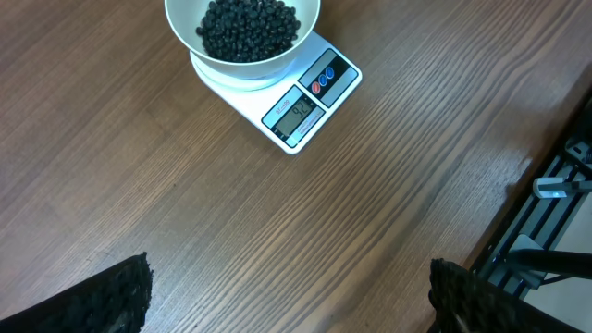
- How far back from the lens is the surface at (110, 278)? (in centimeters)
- 7.6 centimeters.
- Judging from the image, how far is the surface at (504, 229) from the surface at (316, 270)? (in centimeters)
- 24.4 centimeters.
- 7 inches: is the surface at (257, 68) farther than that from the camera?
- Yes.
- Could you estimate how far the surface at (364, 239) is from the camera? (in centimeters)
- 37.4 centimeters.
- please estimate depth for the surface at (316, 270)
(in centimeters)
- 36.4 centimeters.
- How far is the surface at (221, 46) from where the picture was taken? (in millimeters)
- 368 millimeters.
